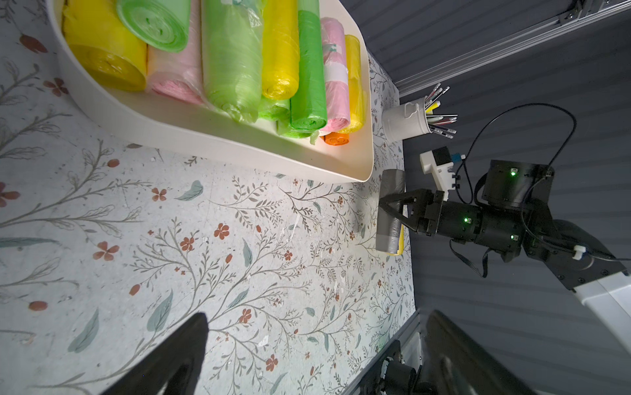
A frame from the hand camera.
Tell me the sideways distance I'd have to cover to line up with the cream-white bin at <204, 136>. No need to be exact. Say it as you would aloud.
Eight centimetres left
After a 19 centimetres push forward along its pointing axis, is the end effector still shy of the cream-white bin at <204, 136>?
No
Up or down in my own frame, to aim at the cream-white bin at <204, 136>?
Up
